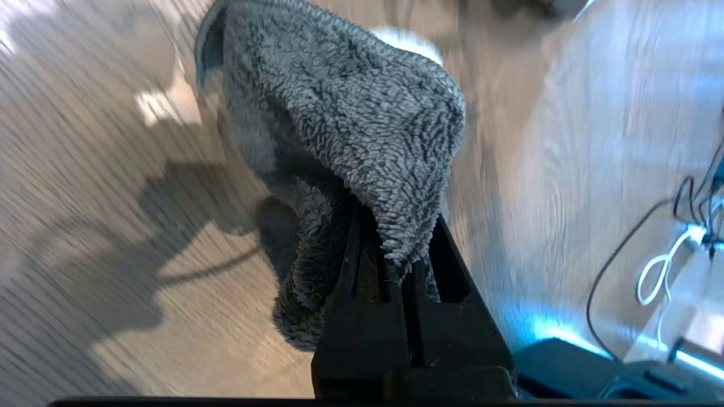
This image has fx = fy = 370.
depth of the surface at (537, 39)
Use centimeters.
42.7

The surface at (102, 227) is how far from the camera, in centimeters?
22.3

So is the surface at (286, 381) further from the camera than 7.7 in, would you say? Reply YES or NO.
YES

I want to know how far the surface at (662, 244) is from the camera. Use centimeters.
88.9

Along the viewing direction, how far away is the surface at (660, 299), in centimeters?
101.7

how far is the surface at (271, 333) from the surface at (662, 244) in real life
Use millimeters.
994

